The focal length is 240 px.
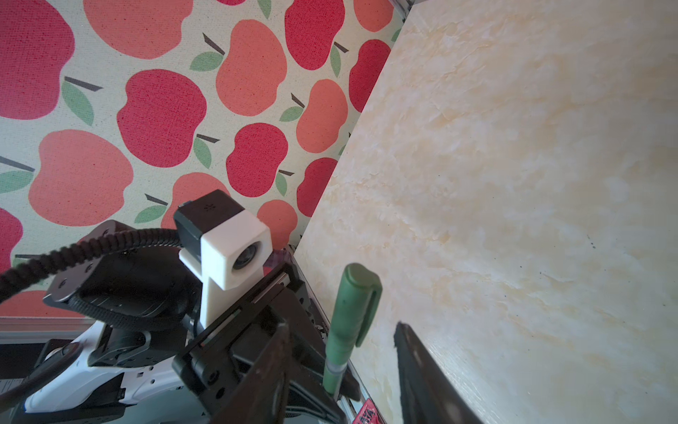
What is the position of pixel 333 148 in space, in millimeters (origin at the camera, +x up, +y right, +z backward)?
(150, -25, -710)

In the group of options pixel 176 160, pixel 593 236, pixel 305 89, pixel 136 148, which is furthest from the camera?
pixel 305 89

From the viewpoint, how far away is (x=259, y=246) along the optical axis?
5.56 inches

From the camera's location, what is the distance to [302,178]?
0.69m

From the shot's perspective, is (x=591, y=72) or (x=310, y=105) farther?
(x=310, y=105)

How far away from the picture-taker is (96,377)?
0.774ft

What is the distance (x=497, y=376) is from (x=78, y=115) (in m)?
0.75

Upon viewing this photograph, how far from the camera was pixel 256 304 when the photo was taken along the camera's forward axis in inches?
6.85

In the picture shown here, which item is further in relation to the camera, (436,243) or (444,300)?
(436,243)

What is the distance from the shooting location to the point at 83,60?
406 mm

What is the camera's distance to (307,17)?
21.92 inches

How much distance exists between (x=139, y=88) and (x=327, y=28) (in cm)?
42.6

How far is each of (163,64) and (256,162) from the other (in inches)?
9.87

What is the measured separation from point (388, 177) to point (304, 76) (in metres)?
0.33

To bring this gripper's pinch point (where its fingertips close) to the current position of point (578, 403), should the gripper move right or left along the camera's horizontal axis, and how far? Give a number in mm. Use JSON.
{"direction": "right", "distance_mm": 226}

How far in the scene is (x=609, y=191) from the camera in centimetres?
25.1

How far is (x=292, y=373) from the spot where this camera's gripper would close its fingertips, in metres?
0.07

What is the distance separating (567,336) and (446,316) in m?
0.13

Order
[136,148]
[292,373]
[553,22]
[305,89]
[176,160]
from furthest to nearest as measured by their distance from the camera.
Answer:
[305,89]
[176,160]
[136,148]
[553,22]
[292,373]

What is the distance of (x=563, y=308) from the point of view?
25.2 centimetres

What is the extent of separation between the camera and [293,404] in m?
0.15

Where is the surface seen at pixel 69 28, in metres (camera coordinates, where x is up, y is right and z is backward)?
(0.263, -0.446, -0.386)

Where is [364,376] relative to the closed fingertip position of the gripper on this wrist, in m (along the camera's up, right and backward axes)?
(-0.232, 0.039, -0.314)

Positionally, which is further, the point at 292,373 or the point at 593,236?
the point at 593,236

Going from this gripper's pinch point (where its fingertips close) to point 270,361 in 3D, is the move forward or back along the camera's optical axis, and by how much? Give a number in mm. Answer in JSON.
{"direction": "back", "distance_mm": 23}

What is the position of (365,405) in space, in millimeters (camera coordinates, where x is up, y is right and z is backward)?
(-301, 36, -374)

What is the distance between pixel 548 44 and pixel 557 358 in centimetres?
37.9
